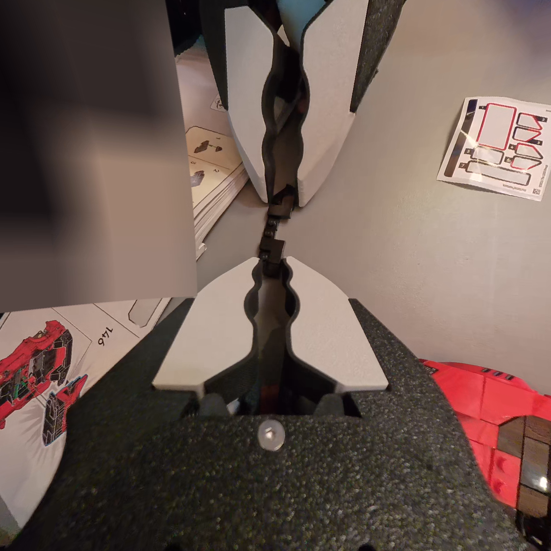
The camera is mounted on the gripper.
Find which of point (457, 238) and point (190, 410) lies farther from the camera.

Point (457, 238)

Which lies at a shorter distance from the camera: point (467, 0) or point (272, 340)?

Point (272, 340)

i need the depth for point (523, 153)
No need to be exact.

~5 in

